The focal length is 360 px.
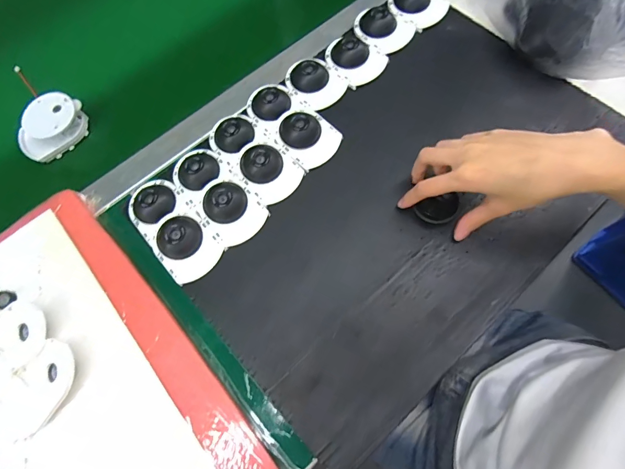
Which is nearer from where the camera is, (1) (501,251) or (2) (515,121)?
(1) (501,251)

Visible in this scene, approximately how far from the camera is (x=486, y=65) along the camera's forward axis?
445mm

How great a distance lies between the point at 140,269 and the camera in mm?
391

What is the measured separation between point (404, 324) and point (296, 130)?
0.781 feet

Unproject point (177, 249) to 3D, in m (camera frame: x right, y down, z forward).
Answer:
(-0.140, 0.015, 0.372)

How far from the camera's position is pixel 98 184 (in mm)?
428

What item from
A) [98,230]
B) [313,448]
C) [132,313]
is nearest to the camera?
[313,448]

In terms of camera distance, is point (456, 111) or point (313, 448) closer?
point (313, 448)

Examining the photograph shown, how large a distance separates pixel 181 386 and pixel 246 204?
0.191 m

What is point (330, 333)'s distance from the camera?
1.189ft

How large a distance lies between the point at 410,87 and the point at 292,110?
0.482ft

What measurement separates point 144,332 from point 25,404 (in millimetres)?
119

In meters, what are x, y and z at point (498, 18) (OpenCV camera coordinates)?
(0.226, -0.263, 0.442)

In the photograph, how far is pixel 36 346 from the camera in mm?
345

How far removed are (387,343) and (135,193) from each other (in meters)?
0.321

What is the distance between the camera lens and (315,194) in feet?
1.317

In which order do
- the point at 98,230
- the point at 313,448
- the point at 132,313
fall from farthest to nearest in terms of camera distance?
the point at 98,230, the point at 132,313, the point at 313,448

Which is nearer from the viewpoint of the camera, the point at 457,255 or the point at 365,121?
the point at 457,255

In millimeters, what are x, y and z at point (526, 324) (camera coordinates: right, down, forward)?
(289, 122, 490)

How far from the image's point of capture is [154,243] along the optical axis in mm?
388

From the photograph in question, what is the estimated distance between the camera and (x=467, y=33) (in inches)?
18.28

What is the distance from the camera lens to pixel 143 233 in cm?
39.7

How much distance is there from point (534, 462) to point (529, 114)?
1.162ft
